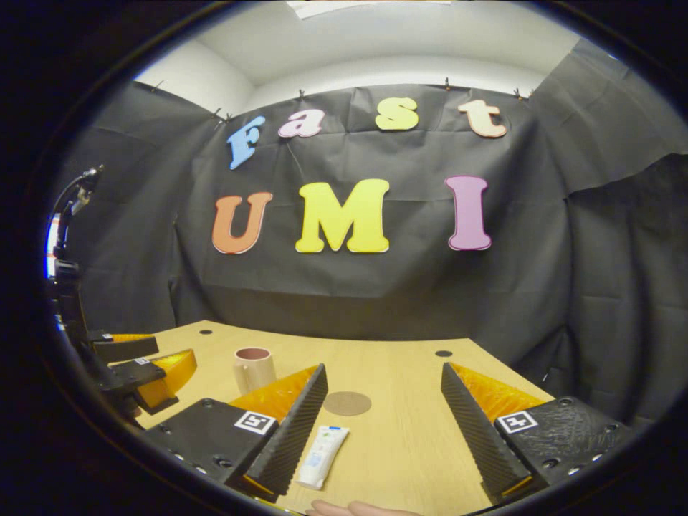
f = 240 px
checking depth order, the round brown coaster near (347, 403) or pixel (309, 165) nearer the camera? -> the round brown coaster near (347, 403)
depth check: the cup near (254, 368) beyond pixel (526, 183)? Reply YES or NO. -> NO
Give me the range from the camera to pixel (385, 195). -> around 0.827 metres
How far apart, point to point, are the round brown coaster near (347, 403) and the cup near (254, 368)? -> around 0.192 metres
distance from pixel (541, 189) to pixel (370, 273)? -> around 0.762 metres
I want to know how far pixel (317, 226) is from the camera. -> around 0.882 metres
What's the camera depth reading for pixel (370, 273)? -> around 0.800 metres
